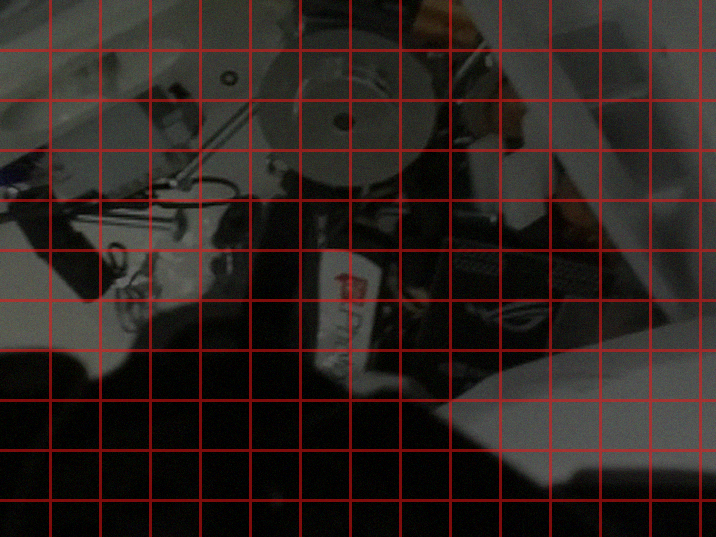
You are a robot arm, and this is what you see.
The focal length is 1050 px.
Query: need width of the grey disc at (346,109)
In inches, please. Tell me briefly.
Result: Best guess: 1.7 in.
